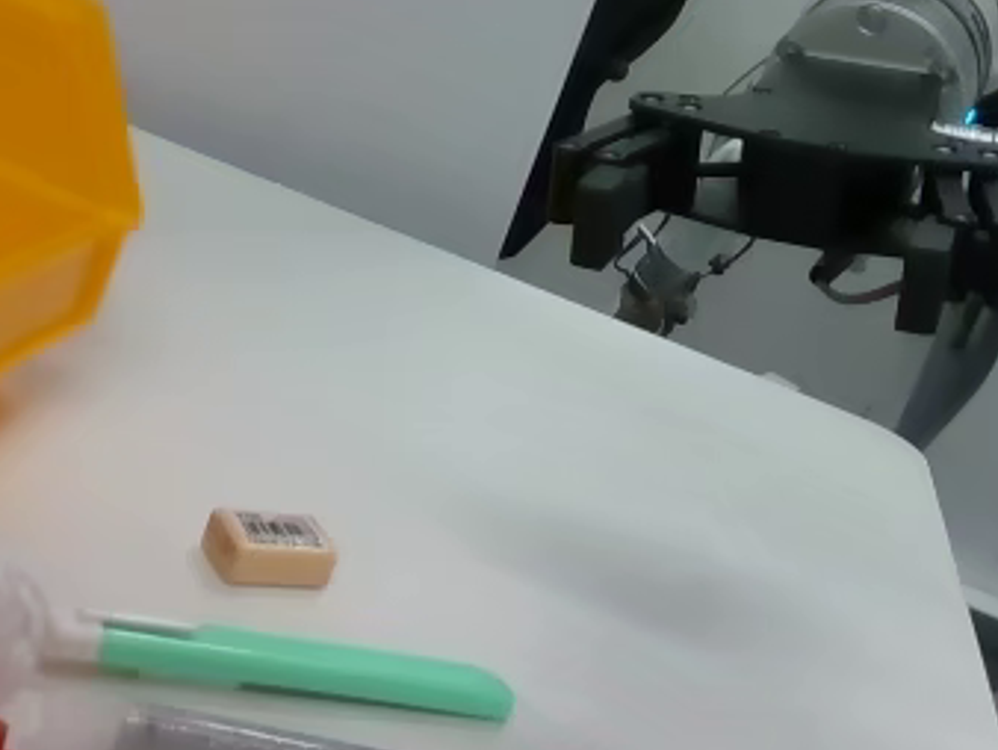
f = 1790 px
Measure longest side of the eraser. Tell me briefly. close to 3.7 cm
I'd like to know the width of the eraser. Tell me briefly. Just about 2.0 cm.
So how far away from us is the eraser in this picture? Answer in a sentence. I'd say 49.6 cm.
